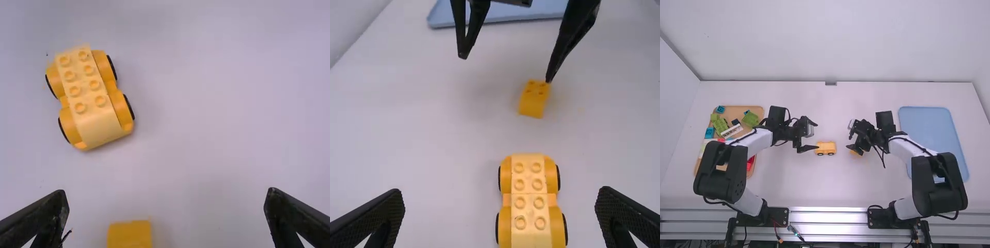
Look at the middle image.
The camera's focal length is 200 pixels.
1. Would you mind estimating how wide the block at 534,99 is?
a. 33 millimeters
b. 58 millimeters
a
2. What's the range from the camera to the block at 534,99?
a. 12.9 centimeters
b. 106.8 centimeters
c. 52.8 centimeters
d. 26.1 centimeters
d
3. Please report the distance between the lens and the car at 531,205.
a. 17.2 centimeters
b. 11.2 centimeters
a
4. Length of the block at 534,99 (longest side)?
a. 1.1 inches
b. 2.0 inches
b
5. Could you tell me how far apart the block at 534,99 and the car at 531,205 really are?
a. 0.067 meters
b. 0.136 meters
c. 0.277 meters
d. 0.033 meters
b
